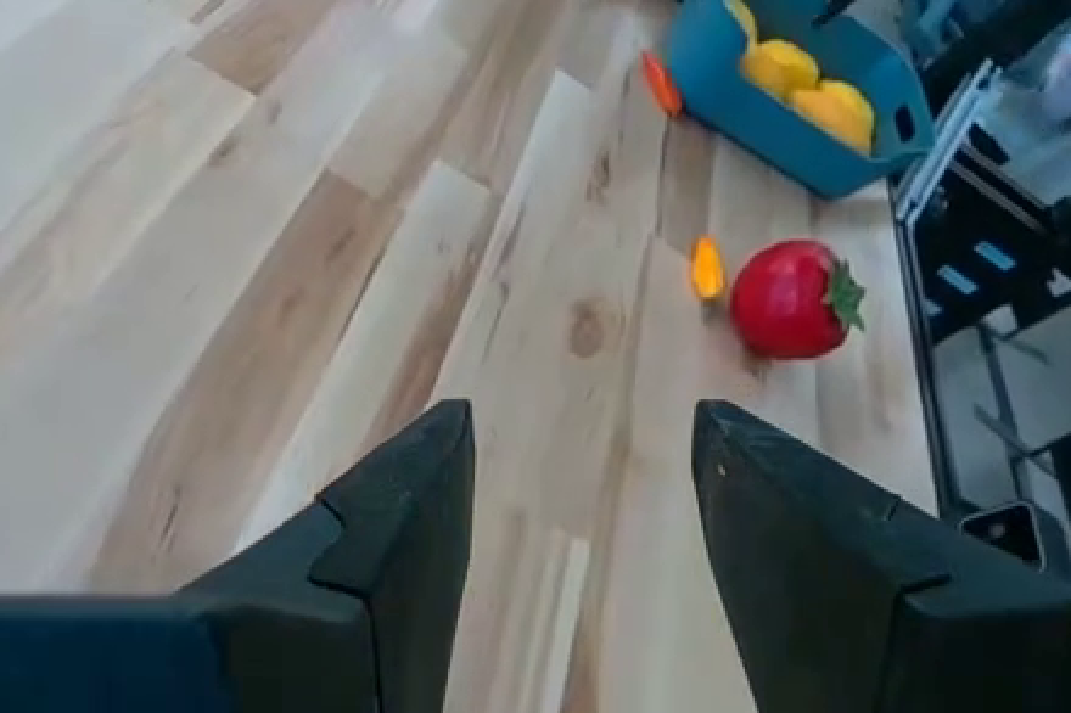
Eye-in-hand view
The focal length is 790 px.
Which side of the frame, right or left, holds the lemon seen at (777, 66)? right
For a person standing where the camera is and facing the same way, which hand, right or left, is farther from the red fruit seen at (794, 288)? left
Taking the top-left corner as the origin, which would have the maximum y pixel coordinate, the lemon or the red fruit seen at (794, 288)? the red fruit
